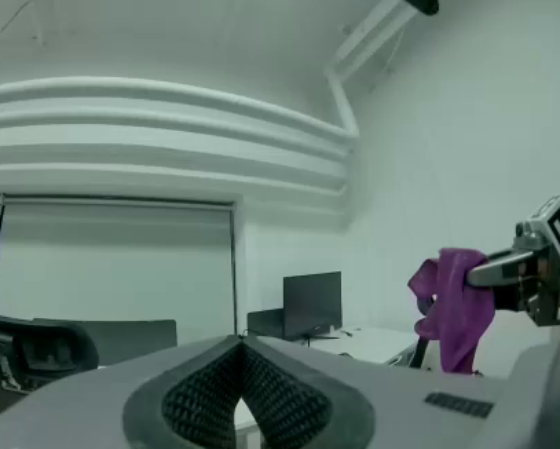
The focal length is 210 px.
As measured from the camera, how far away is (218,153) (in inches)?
50.75

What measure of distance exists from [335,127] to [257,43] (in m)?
1.288

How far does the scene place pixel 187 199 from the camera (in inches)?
54.10

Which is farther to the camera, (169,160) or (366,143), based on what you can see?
(366,143)

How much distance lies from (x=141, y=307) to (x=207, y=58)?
2123 millimetres

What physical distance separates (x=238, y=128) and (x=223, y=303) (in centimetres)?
115.3

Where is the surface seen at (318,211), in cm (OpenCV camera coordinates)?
(33.2, -11.3, 179.8)

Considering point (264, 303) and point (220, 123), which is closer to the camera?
point (220, 123)

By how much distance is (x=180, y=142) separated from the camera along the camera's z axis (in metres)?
1.172

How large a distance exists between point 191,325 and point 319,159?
1.662 m

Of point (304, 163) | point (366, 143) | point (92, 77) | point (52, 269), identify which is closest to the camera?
point (92, 77)

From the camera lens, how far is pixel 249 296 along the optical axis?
49.85 inches

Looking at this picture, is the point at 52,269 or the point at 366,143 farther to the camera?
the point at 366,143

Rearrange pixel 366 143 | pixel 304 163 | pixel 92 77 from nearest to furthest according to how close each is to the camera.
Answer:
pixel 92 77, pixel 304 163, pixel 366 143

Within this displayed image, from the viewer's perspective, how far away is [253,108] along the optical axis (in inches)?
37.60

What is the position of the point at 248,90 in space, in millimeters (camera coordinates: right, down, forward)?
(-246, -1204, 1671)

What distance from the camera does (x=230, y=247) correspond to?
1.506 metres

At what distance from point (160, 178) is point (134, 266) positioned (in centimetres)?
60.4

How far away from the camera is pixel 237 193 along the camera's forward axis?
142.8cm

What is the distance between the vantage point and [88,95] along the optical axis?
0.597 metres

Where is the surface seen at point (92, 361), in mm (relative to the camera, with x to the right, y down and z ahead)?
(-409, 313, 294)

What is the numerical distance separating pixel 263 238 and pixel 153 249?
0.764 meters

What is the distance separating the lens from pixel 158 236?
1.251 m
